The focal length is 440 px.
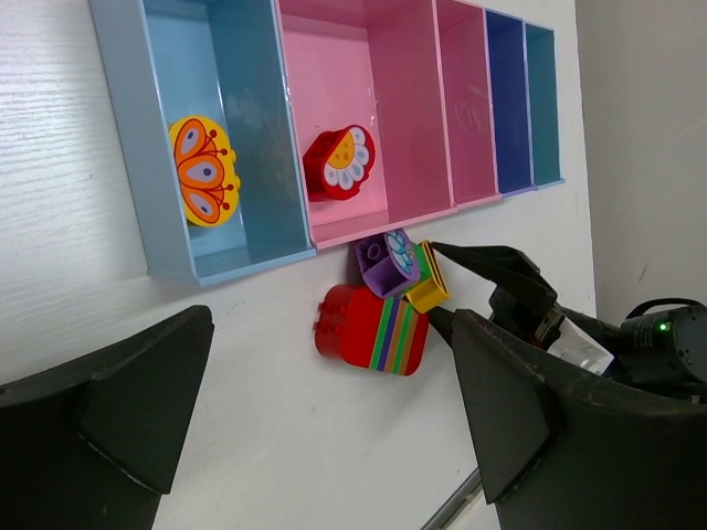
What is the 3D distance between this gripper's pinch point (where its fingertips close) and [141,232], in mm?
164

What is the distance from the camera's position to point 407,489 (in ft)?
1.47

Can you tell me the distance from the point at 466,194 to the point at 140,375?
0.37 meters

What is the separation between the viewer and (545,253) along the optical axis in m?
0.64

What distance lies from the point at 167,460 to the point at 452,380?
0.42 m

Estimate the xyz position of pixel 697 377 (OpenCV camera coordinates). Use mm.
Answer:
(245, 75, 299)

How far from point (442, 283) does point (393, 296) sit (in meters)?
0.06

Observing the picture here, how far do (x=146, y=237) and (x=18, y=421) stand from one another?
208mm

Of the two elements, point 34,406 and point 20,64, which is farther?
point 20,64

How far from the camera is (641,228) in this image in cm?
79.2

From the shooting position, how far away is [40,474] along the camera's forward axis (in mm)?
69

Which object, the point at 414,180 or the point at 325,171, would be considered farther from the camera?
the point at 414,180

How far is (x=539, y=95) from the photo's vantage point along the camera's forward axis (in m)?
0.49

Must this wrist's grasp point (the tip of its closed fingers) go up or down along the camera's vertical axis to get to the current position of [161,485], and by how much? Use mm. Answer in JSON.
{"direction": "down", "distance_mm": 40}

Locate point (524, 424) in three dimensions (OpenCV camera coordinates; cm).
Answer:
(3.7, 3.2, 9.0)

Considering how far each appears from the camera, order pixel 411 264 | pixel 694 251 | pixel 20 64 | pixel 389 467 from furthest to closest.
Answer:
1. pixel 694 251
2. pixel 389 467
3. pixel 411 264
4. pixel 20 64

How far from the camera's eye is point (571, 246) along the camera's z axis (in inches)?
28.06

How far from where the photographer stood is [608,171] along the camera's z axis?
0.81m

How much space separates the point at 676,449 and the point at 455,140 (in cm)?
40.4

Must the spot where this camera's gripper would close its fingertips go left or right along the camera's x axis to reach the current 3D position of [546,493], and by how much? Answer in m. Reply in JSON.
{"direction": "right", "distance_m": 0.043}

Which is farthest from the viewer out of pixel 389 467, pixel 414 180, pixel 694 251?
pixel 694 251

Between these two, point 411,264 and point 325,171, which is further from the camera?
point 411,264

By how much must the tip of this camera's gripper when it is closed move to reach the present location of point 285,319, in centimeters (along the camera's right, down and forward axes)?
(-4.1, 2.2, 18.7)

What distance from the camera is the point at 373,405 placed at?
407mm

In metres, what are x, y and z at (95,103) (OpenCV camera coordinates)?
(-0.141, -0.094, 0.242)

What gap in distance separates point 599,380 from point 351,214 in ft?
0.99

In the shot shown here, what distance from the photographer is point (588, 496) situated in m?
0.07
